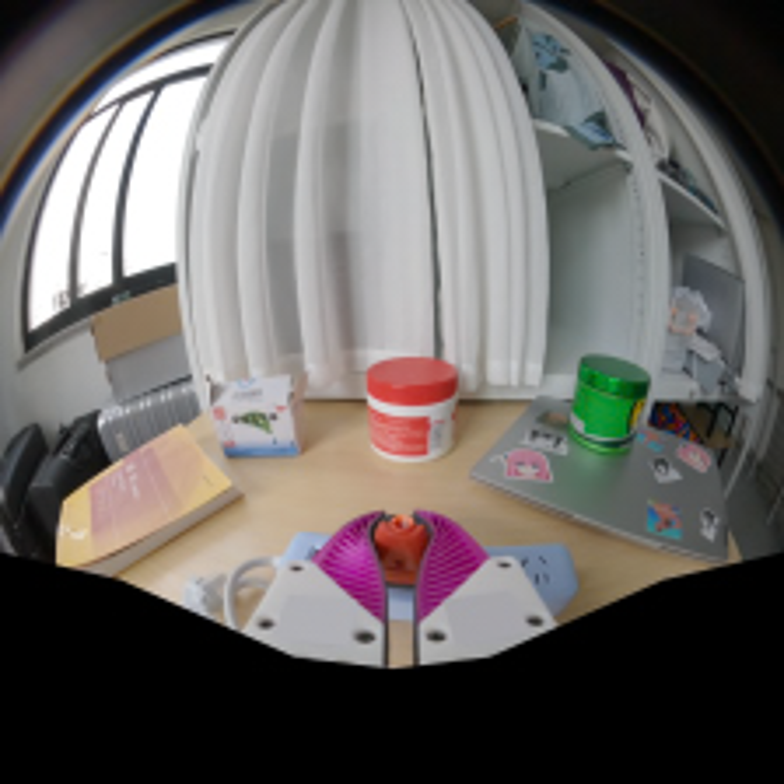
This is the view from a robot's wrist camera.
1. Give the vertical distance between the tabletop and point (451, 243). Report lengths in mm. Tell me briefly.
Its height is 219 mm.
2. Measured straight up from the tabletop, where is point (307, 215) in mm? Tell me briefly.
It's 265 mm up.
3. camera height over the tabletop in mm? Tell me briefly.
The camera is at 194 mm.
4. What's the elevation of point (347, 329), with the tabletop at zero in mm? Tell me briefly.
Its height is 116 mm.
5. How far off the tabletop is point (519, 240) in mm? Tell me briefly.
Its height is 228 mm.
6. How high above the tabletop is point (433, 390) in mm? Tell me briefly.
It's 81 mm up.
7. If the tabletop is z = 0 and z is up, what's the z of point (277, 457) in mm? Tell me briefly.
Its height is 0 mm.
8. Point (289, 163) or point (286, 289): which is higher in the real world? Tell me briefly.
It's point (289, 163).
